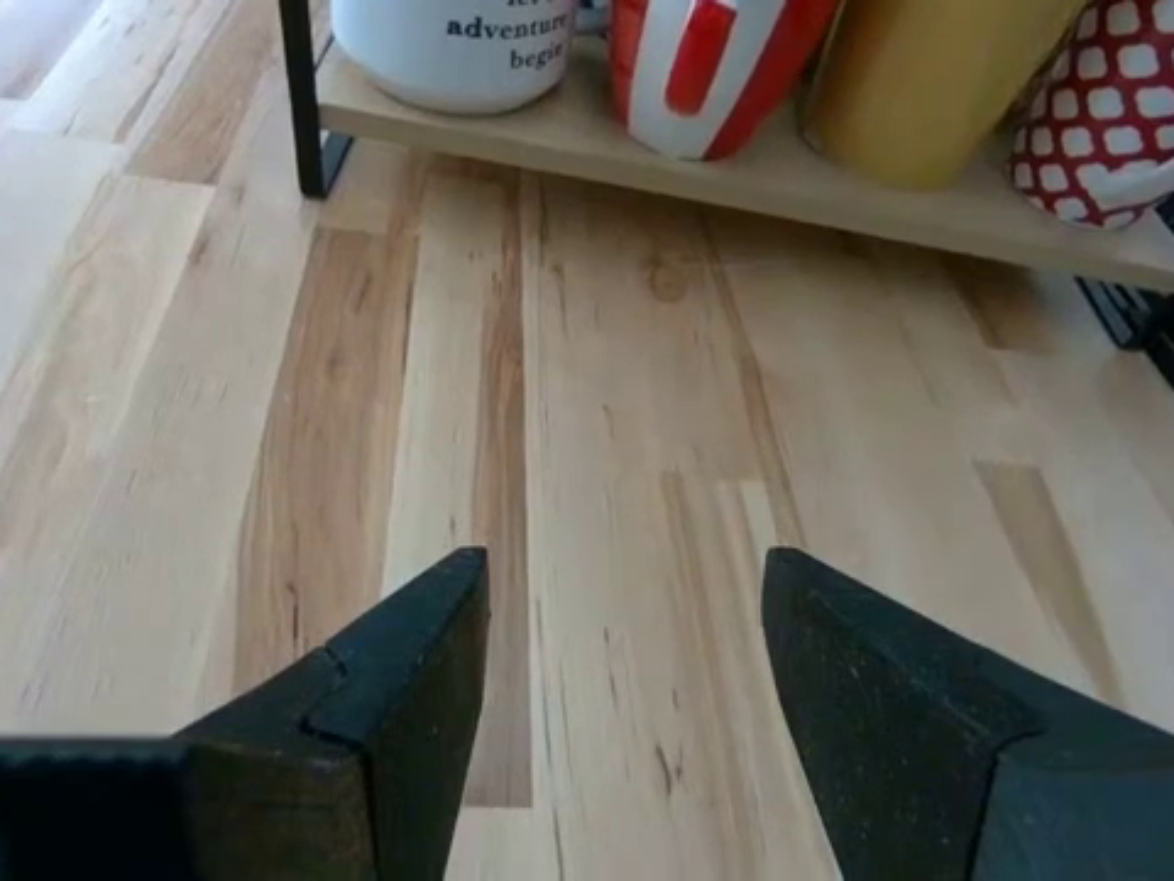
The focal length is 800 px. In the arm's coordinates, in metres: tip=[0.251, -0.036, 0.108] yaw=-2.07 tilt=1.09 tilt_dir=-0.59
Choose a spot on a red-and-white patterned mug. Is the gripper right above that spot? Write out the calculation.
Red-and-white patterned mug: pixel (1136, 111)
Where the gripper would land: (522, 844)
Offset right in the image ≈ 0.228 m
Offset up in the image ≈ 0.257 m
Image right, in the arm's axes = (cos(yaw), sin(yaw)) = (cos(-2.07), sin(-2.07)) = (-0.479, -0.878)
Image up, in the arm's axes = (-sin(yaw), cos(yaw)) = (0.878, -0.479)
Move = offset right · image right + offset up · image up = 0.228 · (-0.479, -0.878) + 0.257 · (0.878, -0.479) = (0.116, -0.323) m
Goal = tip + move = (0.251, -0.036) + (0.116, -0.323) = (0.367, -0.359) m
Length of the move = √(0.116² + (-0.323)²) = 0.343 m
Lined up (within 0.02 m)? 0.343 ≥ 0.02, so no
